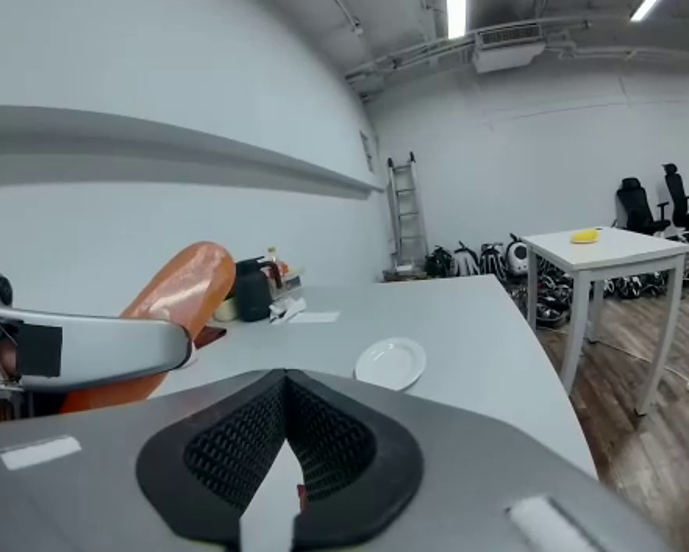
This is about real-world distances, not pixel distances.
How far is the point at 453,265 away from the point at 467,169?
134.2 centimetres

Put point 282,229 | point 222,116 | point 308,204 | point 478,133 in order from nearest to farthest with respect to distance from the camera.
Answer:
point 222,116
point 282,229
point 308,204
point 478,133

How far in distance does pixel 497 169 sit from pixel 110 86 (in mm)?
3790

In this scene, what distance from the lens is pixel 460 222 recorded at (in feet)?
10.329

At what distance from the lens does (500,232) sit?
2.991 meters

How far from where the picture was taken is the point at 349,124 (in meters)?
2.241

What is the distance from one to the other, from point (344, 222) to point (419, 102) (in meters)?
2.421

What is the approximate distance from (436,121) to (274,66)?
8.749 ft

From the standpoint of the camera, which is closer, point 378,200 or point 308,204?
point 308,204

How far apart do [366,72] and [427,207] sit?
6.480 ft

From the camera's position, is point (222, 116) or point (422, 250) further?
point (422, 250)

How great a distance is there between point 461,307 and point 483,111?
3.460 meters

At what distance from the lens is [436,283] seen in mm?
882

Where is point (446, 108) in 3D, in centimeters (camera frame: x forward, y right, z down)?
(283.0, 153.9, -225.8)

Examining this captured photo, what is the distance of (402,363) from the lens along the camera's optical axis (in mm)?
437

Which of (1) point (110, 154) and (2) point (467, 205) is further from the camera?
(2) point (467, 205)

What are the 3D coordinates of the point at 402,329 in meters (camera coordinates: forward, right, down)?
(0.587, 0.142, 0.129)

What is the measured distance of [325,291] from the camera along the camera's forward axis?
40.38 inches

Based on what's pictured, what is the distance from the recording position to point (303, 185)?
1530 millimetres

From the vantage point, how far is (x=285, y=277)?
987 millimetres

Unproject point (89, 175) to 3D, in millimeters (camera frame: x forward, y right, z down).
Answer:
(403, -742, -285)

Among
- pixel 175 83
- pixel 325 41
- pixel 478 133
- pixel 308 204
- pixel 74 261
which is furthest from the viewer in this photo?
pixel 478 133

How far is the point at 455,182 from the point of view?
9.994 feet
